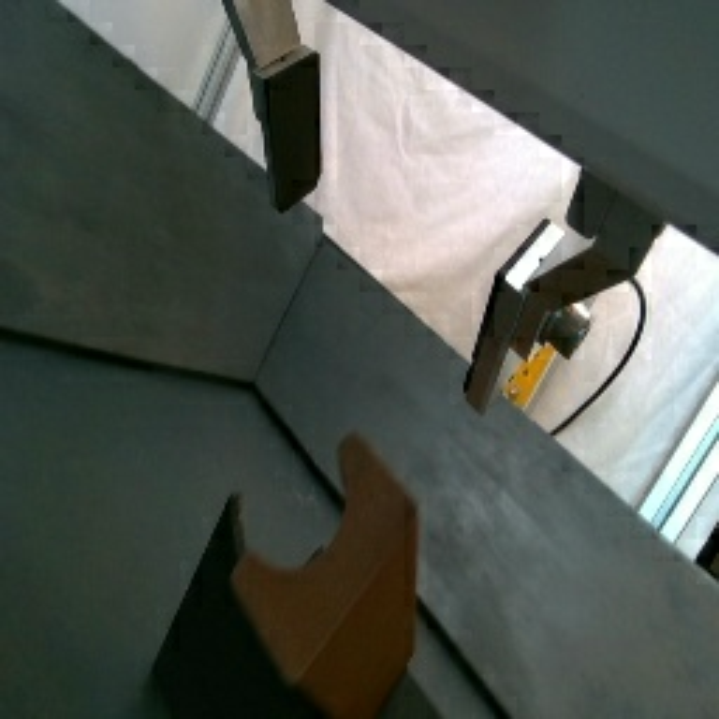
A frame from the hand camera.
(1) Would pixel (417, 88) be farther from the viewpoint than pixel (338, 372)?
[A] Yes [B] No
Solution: [A] Yes
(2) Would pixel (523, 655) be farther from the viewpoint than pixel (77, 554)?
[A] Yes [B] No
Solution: [A] Yes
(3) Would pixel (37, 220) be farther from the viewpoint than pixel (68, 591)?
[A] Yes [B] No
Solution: [A] Yes
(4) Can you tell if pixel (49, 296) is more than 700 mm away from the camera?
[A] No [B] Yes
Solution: [A] No
